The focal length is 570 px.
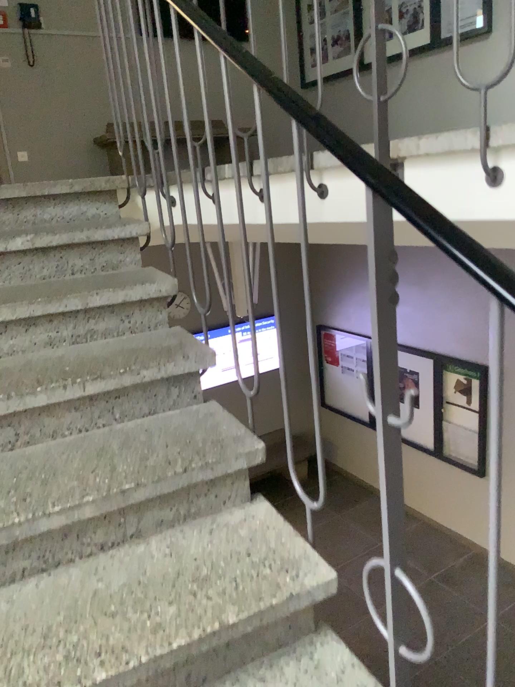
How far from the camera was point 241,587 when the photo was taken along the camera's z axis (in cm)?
111

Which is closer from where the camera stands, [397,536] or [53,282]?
[397,536]

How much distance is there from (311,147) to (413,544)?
2.45 ft

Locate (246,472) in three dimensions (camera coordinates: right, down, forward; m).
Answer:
(-0.02, 0.33, 1.40)

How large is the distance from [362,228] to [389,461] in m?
0.94

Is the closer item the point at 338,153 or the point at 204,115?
the point at 338,153

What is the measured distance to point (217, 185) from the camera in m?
1.95

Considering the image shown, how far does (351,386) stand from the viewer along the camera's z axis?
1.00 m

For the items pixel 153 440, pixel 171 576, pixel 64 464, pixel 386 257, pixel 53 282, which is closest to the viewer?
pixel 386 257

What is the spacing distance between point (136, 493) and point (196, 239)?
88cm

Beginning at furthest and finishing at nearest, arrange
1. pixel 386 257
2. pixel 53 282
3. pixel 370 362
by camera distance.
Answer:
pixel 53 282 > pixel 370 362 > pixel 386 257

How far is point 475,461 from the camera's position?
0.76m

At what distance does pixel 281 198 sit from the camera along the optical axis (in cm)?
164

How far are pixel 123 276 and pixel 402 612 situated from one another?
134 centimetres

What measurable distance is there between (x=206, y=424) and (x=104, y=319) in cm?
52

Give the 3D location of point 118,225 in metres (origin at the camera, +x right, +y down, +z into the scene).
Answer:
(-0.49, -0.39, 2.03)

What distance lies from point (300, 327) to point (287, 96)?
437mm

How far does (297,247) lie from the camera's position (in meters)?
1.10

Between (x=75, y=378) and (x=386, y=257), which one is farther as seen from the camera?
(x=75, y=378)

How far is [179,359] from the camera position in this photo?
1558 millimetres

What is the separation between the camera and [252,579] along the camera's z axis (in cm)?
113

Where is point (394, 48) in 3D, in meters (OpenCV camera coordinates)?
(0.34, -0.71, 1.40)

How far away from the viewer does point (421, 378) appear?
886 millimetres
